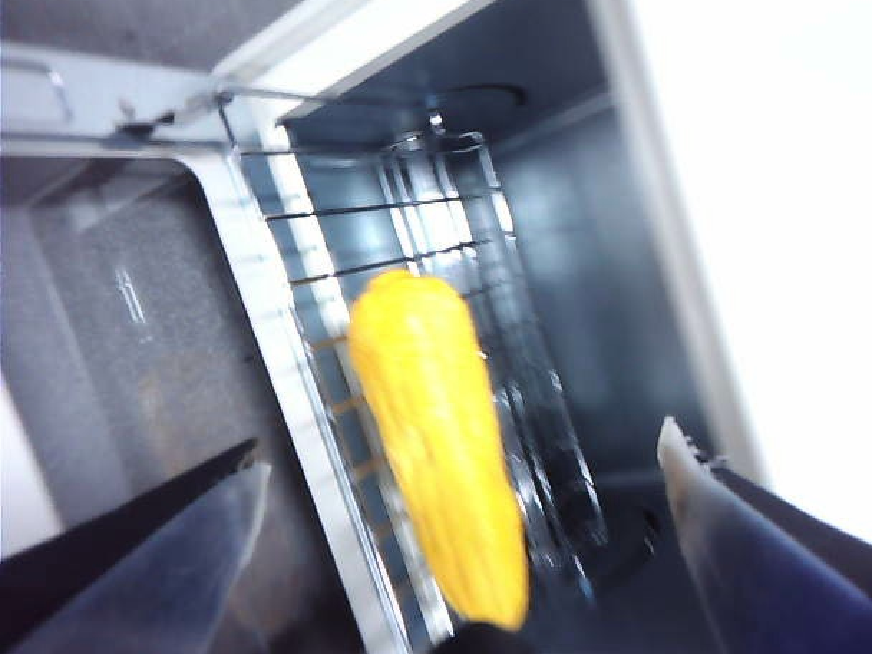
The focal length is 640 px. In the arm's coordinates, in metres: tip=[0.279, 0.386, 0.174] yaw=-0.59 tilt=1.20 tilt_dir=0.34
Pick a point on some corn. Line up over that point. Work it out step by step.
Corn: pixel (416, 352)
Going straight down, the gripper lands at: (56, 528)
Gap right in the picture ≈ 0.042 m
Gap up in the picture ≈ 0.054 m
Picture right, in the arm's axes = (cos(yaw), sin(yaw)) = (cos(-0.59), sin(-0.59)) = (0.831, -0.556)
Picture up, in the arm's axes = (-sin(yaw), cos(yaw)) = (0.556, 0.831)
Move = gap right * picture right + gap up * picture up = 0.042 * (0.831, -0.556) + 0.054 * (0.556, 0.831) = (0.065, 0.022) m
Goal = tip + move = (0.279, 0.386) + (0.065, 0.022) = (0.344, 0.408) m
Length of the move = sqrt(0.065^2 + 0.022^2) = 0.069 m
Lined up before moving (within 0.02 m)? 0.069 >= 0.02, so no
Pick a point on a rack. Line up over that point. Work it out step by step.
Rack: pixel (432, 212)
Going straight down, the gripper lands at: (56, 528)
Gap right in the picture ≈ 0.134 m
Gap up in the picture ≈ 0.197 m
Picture right, in the arm's axes = (cos(yaw), sin(yaw)) = (cos(-0.59), sin(-0.59)) = (0.831, -0.556)
Picture up, in the arm's axes = (-sin(yaw), cos(yaw)) = (0.556, 0.831)
Move = gap right * picture right + gap up * picture up = 0.134 * (0.831, -0.556) + 0.197 * (0.556, 0.831) = (0.221, 0.089) m
Goal = tip + move = (0.279, 0.386) + (0.221, 0.089) = (0.500, 0.475) m
Length of the move = sqrt(0.221^2 + 0.089^2) = 0.238 m
Lined up before moving (within 0.02 m)? 0.238 >= 0.02, so no
